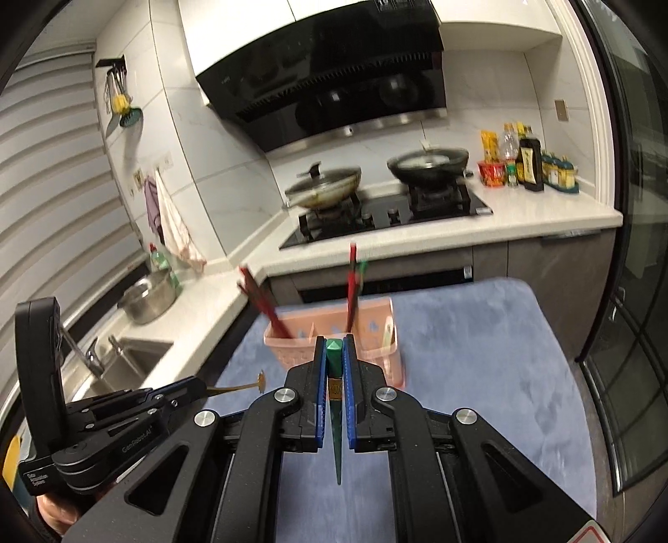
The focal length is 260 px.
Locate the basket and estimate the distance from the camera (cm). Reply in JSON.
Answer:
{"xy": [376, 334], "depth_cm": 39.0}

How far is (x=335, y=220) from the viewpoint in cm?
100.5

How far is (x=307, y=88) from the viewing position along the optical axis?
80.9cm

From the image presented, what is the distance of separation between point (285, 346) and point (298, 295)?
1.885ft

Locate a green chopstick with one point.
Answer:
(335, 417)

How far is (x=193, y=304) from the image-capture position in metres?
0.772

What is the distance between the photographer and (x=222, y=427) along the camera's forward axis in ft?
0.209

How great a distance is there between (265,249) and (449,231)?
26.94 inches

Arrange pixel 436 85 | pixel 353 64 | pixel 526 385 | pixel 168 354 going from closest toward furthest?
1. pixel 526 385
2. pixel 168 354
3. pixel 353 64
4. pixel 436 85

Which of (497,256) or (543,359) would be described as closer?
(543,359)

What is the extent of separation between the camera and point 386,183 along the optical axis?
117.6 centimetres

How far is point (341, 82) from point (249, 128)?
470 millimetres

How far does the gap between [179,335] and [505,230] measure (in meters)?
0.966

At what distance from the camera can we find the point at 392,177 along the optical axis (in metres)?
1.162

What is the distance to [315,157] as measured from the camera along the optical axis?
1188 mm

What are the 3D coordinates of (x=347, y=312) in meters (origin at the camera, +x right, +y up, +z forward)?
(0.017, -0.046, 0.377)

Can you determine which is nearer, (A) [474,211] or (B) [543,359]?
(B) [543,359]

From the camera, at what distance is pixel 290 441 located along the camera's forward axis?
64 mm

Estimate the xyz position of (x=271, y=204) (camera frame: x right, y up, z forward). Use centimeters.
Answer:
(-32.3, 38.0, 123.1)
